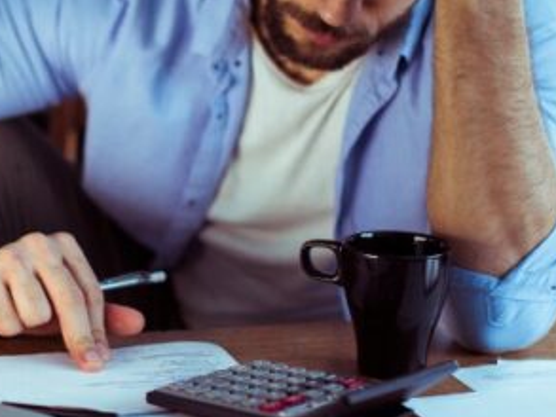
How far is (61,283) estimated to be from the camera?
1347 mm

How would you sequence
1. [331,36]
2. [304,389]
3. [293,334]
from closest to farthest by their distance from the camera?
1. [304,389]
2. [293,334]
3. [331,36]

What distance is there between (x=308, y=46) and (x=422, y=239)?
49 cm

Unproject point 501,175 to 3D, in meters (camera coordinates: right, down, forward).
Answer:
(0.20, -0.03, 1.54)

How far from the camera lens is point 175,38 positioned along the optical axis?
1932 millimetres

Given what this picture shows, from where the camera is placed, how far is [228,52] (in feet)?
6.28

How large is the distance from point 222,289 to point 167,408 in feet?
2.35

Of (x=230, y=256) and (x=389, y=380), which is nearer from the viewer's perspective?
(x=389, y=380)

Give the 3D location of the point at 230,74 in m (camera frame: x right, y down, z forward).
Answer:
(-0.05, -0.15, 1.91)

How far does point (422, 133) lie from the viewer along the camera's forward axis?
71.0 inches

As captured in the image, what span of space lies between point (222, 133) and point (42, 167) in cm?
20

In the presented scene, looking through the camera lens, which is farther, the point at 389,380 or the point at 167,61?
the point at 167,61

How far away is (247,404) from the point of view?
121 centimetres

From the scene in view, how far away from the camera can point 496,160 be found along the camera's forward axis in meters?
1.55

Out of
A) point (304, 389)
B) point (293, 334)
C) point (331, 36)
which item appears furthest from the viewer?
point (331, 36)

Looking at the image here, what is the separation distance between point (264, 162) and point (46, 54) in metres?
0.27

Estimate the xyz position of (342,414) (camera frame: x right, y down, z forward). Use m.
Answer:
(0.04, 0.14, 1.18)

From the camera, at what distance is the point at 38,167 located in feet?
6.14

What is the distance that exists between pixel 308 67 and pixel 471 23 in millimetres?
334

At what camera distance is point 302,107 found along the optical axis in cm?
194

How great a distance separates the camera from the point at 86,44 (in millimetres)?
1937

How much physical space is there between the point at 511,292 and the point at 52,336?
1.26 feet
